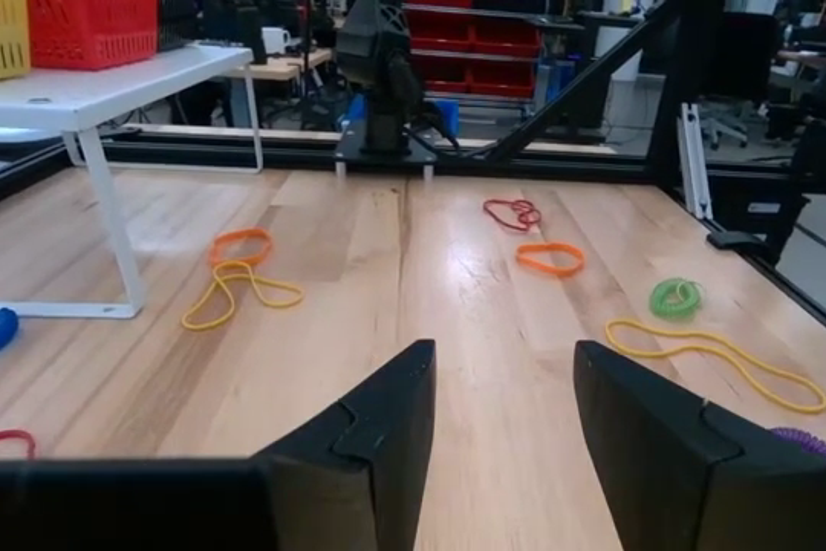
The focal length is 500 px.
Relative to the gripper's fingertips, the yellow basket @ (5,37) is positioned 0.288 meters left, 0.091 meters up and 0.232 meters forward.
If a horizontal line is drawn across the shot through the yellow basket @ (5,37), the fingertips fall below it.
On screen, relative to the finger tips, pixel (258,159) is higher.
